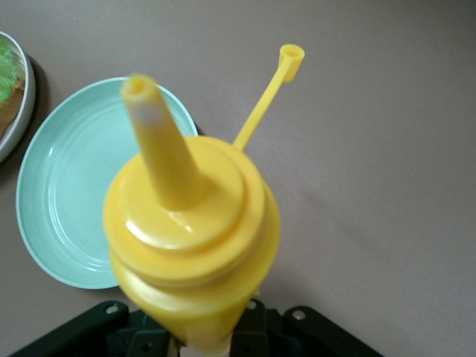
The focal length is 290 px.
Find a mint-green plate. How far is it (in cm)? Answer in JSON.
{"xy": [83, 143], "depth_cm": 30.3}
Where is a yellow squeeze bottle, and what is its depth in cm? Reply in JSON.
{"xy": [192, 217], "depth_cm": 6.6}
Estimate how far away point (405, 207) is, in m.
0.222
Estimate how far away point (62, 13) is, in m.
0.365
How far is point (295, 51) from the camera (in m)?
0.158
